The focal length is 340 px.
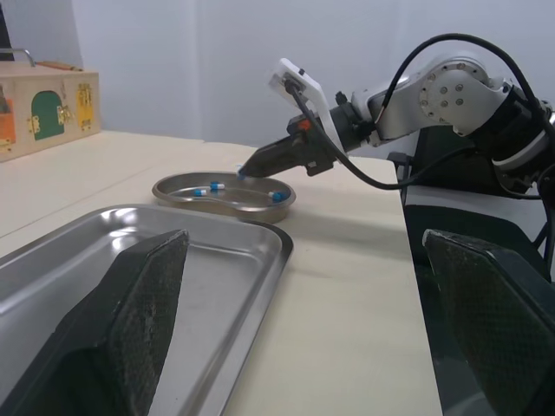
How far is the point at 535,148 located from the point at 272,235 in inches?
9.48

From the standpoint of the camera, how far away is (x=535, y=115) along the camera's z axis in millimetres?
285

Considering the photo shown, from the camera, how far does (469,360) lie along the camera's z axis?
7.9 centimetres

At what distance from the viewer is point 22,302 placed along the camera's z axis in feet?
0.808

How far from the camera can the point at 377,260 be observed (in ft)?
1.092

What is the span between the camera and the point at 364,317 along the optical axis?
0.848 feet

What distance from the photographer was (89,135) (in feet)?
2.348

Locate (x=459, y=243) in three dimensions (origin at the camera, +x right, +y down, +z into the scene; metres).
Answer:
(0.045, 0.009, 0.084)

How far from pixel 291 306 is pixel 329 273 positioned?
0.194 ft

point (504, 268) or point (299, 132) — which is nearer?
point (504, 268)

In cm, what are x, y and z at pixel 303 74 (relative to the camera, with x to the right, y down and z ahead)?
(2.2, -12.3, 31.1)

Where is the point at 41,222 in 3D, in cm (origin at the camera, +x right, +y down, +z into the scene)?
(-25.3, 1.5, 36.0)

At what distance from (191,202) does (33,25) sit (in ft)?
2.670

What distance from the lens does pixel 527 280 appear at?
6.6 centimetres

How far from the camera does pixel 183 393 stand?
0.188 meters

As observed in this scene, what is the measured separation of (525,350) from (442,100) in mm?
281

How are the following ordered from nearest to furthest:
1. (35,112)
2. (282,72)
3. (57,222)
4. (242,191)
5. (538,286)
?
(538,286) → (282,72) → (57,222) → (242,191) → (35,112)

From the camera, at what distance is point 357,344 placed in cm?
23.3

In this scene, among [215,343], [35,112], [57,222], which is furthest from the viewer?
[35,112]

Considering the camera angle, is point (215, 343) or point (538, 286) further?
point (215, 343)

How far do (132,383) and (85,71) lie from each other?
0.772m

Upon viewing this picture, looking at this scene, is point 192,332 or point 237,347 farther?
point 192,332

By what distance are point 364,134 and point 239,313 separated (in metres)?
0.207
